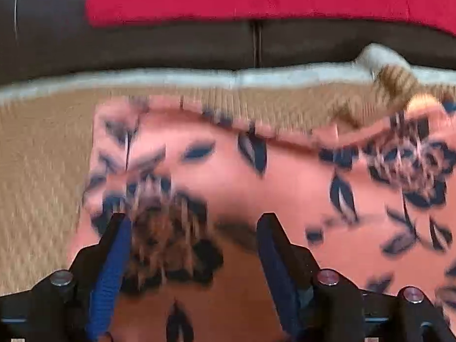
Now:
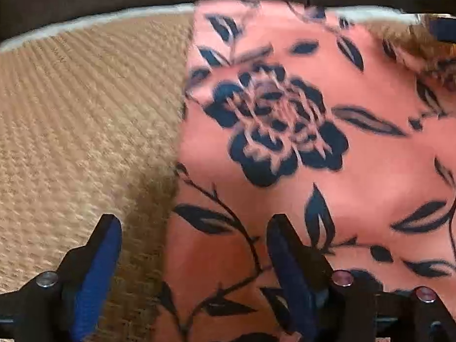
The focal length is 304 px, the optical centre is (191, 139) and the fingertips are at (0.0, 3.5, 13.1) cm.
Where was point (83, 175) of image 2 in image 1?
[10, 257]
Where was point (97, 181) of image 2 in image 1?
[19, 263]
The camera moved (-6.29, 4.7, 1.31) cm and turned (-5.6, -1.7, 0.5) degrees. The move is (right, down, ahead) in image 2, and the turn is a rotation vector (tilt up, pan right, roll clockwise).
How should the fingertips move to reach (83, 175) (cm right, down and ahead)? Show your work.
Match in image 1: (10, 257)
Lens distortion: too large to triangulate
Estimated depth: about 18.4 cm
Right of the camera: about -6.9 cm
Down from the camera: about 2.3 cm
Offset = (right, down, depth) - fingertips = (-6.9, 2.3, 18.4) - (0.0, 3.5, 13.1) = (-6.9, -1.2, 5.3) cm
Between the fingers? no
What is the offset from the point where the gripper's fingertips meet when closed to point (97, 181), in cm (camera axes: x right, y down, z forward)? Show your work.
Match in image 1: (19, 263)
Lens distortion: too large to triangulate
Estimated depth: about 17.9 cm
Right of the camera: about -5.8 cm
Down from the camera: about 2.6 cm
Offset = (right, down, depth) - fingertips = (-5.8, 2.6, 17.9) - (0.0, 3.5, 13.1) = (-5.8, -0.9, 4.8) cm
Between the fingers? no
